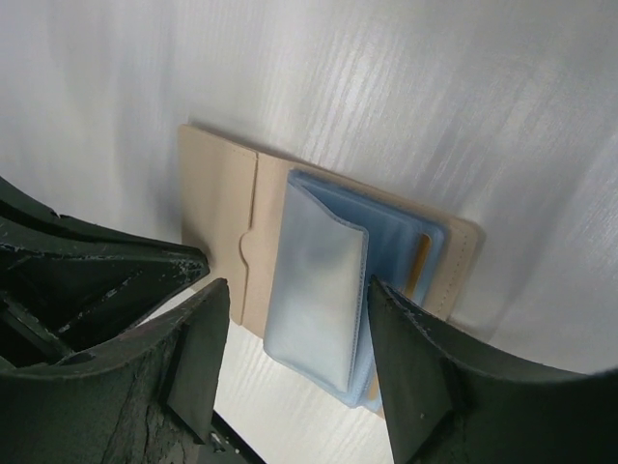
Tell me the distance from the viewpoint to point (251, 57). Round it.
Close to 17 cm.
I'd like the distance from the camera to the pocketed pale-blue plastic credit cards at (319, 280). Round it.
Somewhere near 17 cm.
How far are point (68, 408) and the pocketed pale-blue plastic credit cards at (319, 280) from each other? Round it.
Around 12 cm.
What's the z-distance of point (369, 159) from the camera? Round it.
15 cm from the camera.
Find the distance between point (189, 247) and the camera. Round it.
Point (189, 247) sits about 22 cm away.
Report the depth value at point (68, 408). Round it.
I'd say 5 cm.
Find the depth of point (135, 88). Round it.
I'd estimate 23 cm.
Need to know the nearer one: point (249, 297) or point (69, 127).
I'd say point (249, 297).
